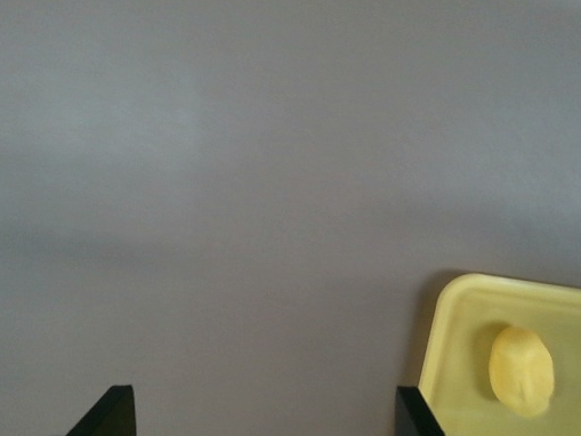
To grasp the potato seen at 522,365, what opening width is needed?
5.9 cm
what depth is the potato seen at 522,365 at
42.3 cm
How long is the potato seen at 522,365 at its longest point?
8.6 cm
